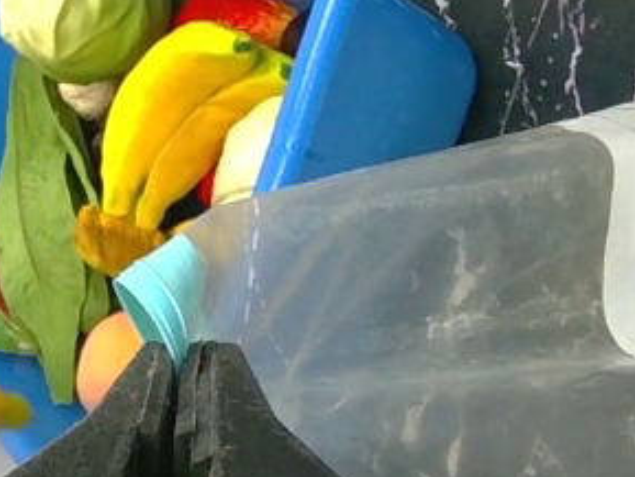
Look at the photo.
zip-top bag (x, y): (x=444, y=289)
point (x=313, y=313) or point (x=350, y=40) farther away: point (x=350, y=40)
